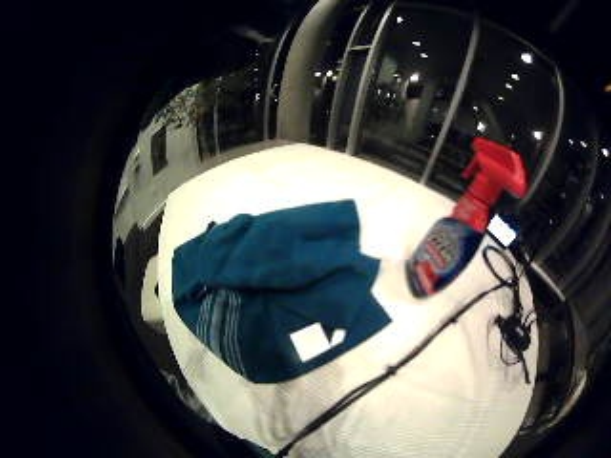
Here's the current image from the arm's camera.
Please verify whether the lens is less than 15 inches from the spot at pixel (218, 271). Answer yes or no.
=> Yes
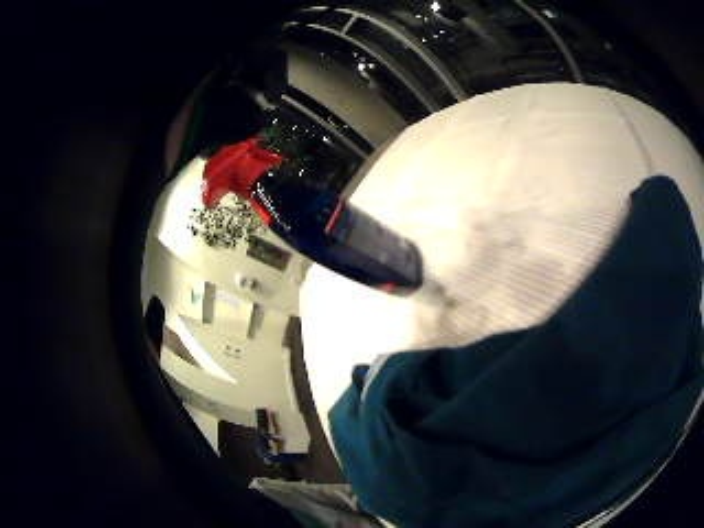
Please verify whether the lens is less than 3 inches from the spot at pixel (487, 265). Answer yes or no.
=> No
